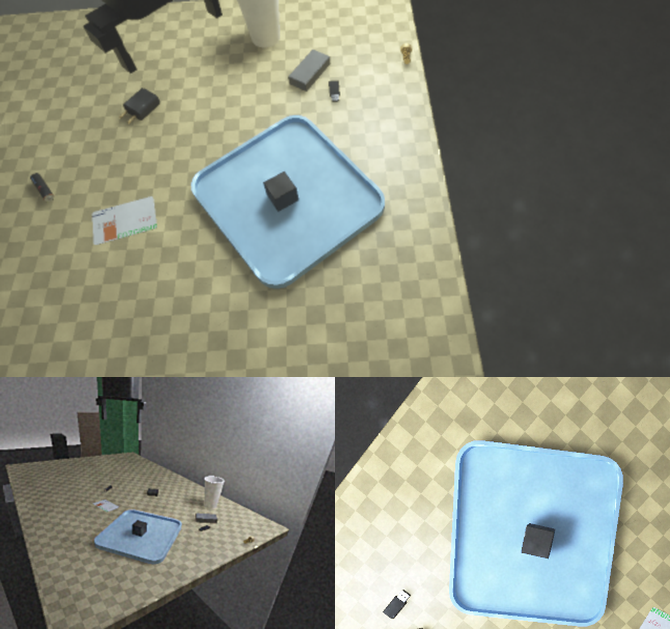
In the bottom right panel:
> From the tray at (542, 498), how far is the plug at (396, 604), in cm?
23.5
> please estimate depth for the spot at (602, 611)
(Unit: cm)
39.4
> Where along the depth axis is the spot at (418, 489), counting from the camera, in cm?
45.3
> The spot at (418, 489) from the cube at (537, 540), distance, in cm?
16.7
> Quick one: depth of the cube at (537, 540), in cm?
38.6
> Report the point-to-point distance between the spot at (419, 531) and the spot at (490, 518). (Unit: cm)
9.3
> Camera distance of the tray at (542, 498), in cm?
41.8
